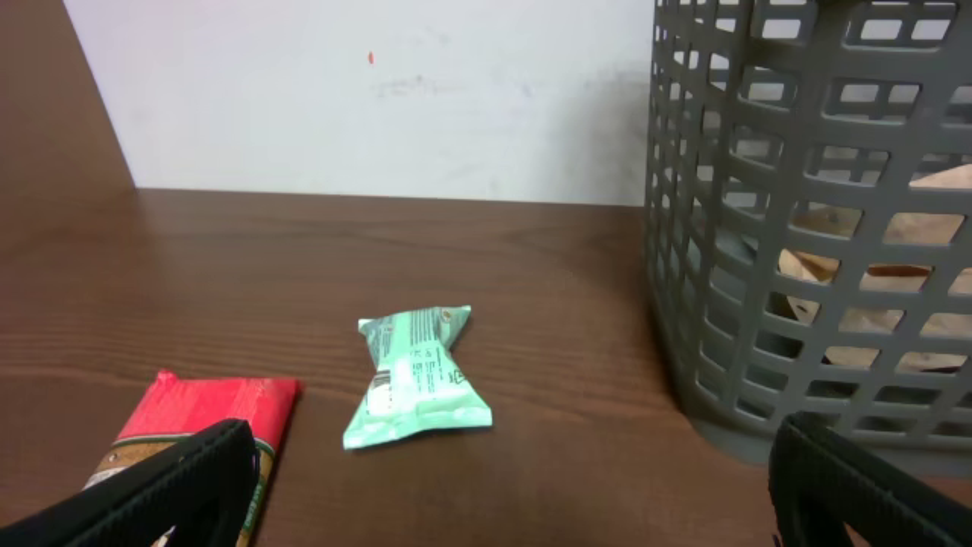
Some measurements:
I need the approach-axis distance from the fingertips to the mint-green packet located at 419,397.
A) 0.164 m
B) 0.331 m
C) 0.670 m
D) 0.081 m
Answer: A
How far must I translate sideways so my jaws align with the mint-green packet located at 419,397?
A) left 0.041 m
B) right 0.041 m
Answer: A
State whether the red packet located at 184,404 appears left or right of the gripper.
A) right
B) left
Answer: B
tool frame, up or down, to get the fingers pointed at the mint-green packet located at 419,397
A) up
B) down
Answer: B
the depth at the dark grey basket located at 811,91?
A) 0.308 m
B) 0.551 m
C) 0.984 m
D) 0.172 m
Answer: D
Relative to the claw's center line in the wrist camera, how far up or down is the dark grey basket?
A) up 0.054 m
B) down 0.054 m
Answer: A
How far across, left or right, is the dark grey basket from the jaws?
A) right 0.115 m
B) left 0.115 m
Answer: A
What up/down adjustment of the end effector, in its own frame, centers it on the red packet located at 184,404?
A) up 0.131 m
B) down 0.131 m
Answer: B
